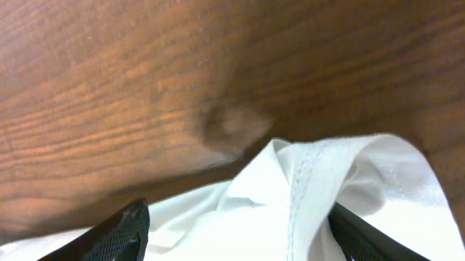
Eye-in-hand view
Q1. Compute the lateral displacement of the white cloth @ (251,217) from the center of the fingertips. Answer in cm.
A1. Right by 1.1 centimetres

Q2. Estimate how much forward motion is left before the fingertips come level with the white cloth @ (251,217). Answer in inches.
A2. 0.7 inches

